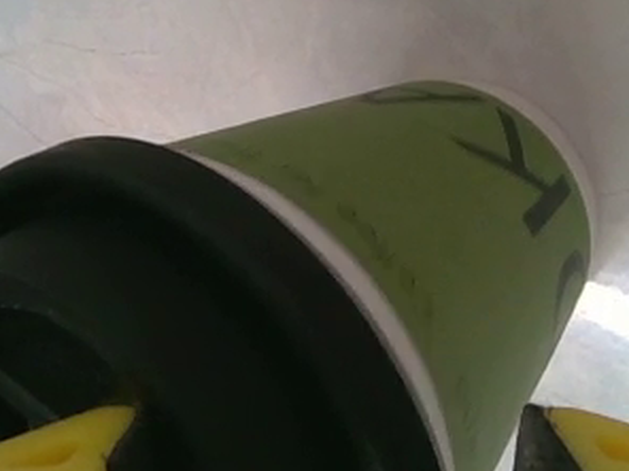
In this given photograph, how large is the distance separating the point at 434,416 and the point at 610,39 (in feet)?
0.33

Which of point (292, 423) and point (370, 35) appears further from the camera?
point (370, 35)

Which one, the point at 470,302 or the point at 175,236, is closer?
the point at 175,236

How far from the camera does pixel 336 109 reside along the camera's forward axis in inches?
5.77

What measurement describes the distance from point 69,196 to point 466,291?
0.06 metres

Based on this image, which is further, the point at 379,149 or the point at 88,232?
the point at 379,149

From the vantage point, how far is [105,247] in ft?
0.33

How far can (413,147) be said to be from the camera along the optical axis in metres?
0.14

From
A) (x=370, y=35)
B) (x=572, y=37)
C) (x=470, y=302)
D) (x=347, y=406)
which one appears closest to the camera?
(x=347, y=406)

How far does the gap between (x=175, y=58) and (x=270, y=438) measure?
0.547ft

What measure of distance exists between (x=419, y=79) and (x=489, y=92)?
2.0cm

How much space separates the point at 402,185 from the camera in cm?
12.7

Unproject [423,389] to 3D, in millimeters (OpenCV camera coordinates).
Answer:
(13, 19, 105)

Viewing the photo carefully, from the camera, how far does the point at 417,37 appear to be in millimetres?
192

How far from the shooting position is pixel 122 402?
9.5 cm

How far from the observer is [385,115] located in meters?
0.15

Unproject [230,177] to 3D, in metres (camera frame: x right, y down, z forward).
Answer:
(-0.011, -0.008, 0.107)

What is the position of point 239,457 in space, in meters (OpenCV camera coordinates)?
(-0.008, 0.023, 0.091)

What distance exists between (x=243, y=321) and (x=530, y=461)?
3.4cm

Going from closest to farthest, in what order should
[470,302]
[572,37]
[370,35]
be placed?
[470,302] → [572,37] → [370,35]

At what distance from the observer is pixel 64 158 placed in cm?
10.9

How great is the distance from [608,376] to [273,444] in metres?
0.13

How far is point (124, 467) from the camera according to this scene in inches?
3.21
